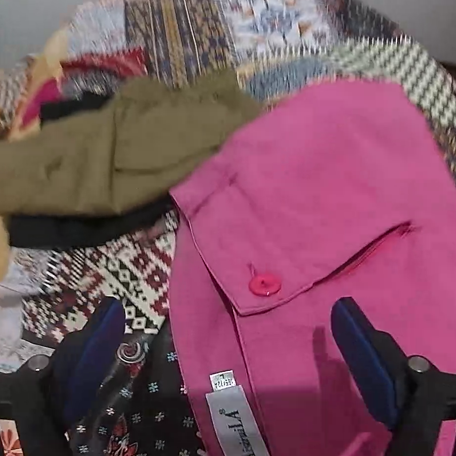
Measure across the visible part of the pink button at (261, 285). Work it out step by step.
Actual size ≈ 1.8 cm
Edges: (248, 285), (281, 285)
Size in the image = 281 - 248 = 33 px
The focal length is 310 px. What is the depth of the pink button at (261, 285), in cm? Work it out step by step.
Depth = focal length * actual size / size in the image = 310 * 1.8 / 33 = 16.9 cm
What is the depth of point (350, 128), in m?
0.249
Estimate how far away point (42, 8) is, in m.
0.908
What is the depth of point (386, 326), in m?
0.139
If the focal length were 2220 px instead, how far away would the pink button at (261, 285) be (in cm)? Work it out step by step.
Depth = focal length * actual size / size in the image = 2220 * 1.8 / 33 = 121.1 cm
